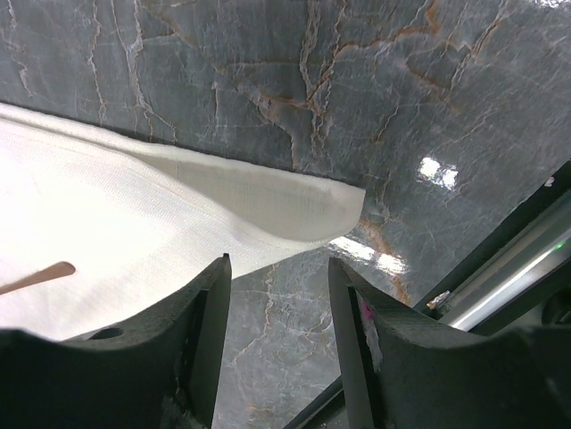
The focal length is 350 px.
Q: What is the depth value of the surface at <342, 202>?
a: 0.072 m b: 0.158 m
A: b
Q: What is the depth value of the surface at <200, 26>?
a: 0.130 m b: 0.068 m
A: a
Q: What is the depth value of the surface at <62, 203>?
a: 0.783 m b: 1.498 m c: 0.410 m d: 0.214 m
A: d
